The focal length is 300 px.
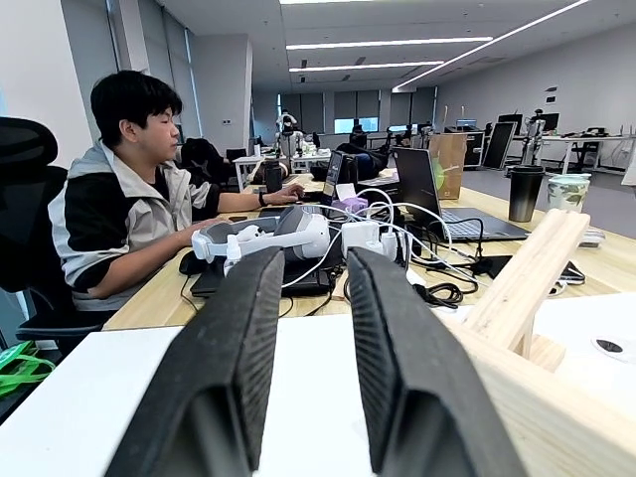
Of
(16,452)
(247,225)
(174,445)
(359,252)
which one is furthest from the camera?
(247,225)

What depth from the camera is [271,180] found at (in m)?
1.340

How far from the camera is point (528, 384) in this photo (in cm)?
14.6

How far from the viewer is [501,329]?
0.717 ft

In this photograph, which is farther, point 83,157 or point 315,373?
point 83,157

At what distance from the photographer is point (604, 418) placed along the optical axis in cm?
13.1

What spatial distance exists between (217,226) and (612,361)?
72.7cm

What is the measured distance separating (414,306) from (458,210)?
3.803ft

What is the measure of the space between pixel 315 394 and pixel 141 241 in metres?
0.737

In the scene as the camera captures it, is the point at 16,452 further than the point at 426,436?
Yes

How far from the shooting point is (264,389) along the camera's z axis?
0.071 meters

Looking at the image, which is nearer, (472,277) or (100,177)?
(472,277)

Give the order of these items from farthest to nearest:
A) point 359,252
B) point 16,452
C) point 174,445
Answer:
1. point 16,452
2. point 359,252
3. point 174,445

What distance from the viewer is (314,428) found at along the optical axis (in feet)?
1.004

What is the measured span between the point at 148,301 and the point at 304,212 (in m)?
0.361

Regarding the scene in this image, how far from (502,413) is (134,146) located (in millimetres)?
1012

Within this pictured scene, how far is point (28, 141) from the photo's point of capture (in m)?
0.902

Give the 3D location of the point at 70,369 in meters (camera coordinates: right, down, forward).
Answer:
(-0.330, 0.166, 0.404)

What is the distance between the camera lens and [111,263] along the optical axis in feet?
2.454

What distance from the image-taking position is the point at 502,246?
75.9 centimetres

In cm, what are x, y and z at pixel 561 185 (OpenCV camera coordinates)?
(66.2, -16.3, 81.0)

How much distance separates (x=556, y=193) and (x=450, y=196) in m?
0.497

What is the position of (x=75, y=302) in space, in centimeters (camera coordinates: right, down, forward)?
(-69.4, 16.4, 87.0)
